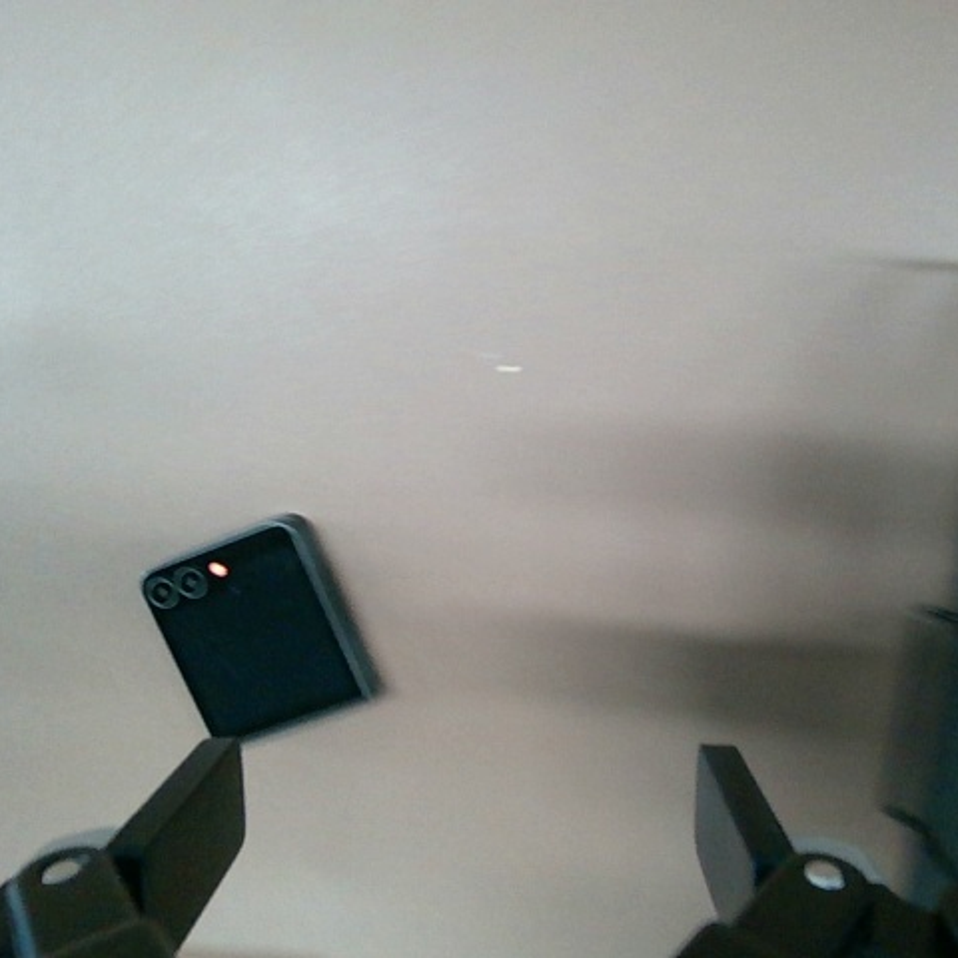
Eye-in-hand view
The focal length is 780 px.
The small squarish black phone measures 74 mm across.
